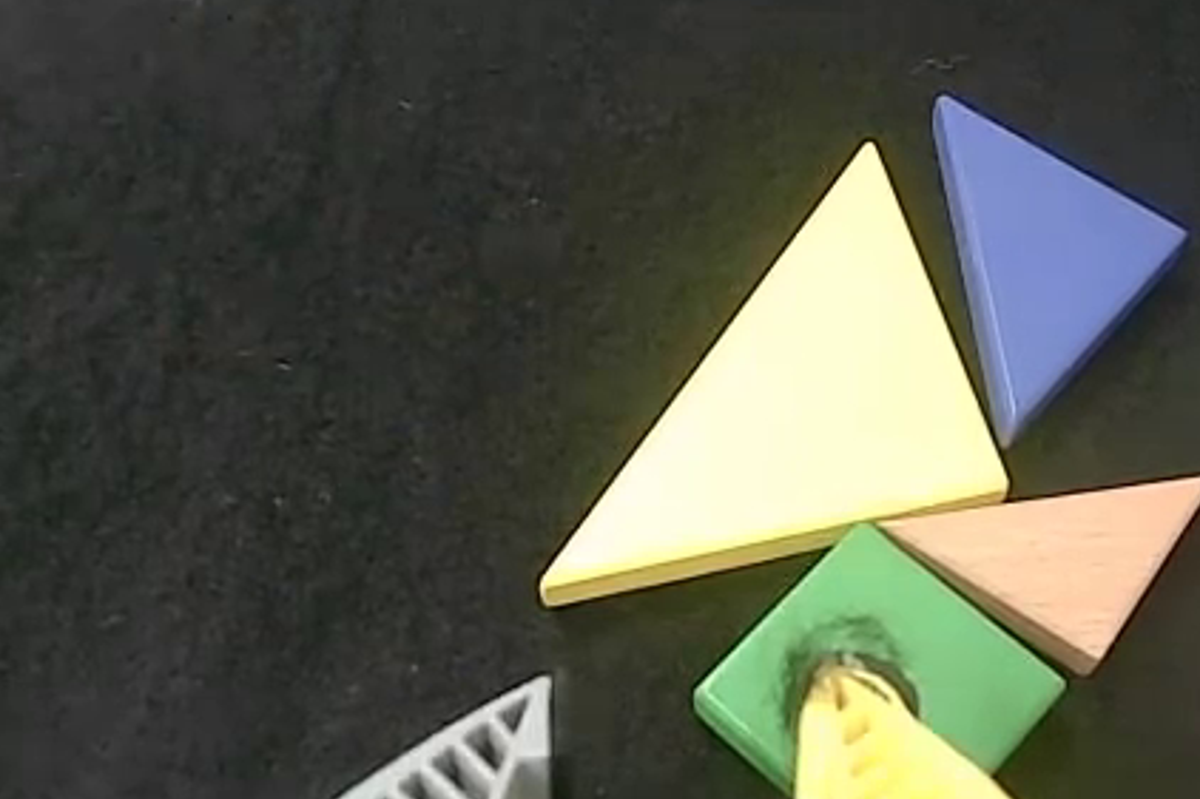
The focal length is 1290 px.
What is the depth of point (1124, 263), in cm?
19.9
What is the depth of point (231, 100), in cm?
23.2
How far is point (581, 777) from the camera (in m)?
0.17
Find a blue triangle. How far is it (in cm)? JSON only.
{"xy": [1045, 251], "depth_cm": 20.0}
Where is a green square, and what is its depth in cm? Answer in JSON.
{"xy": [931, 635], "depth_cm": 17.0}
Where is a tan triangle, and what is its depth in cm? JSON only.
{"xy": [1064, 564], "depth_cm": 17.7}
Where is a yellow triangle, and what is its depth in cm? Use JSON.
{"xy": [800, 408], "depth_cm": 18.9}
